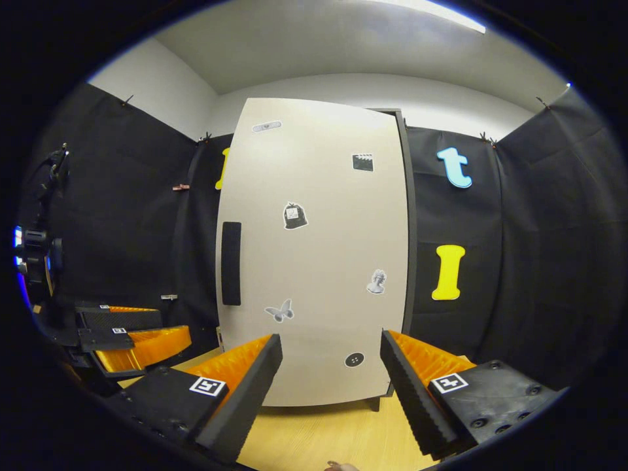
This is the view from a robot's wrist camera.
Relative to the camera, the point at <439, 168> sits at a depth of 33.8 inches.
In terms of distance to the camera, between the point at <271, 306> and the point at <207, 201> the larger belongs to the point at <207, 201>.
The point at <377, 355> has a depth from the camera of 13.8 inches.
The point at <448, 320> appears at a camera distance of 29.4 inches.
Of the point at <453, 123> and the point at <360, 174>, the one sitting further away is the point at <453, 123>.
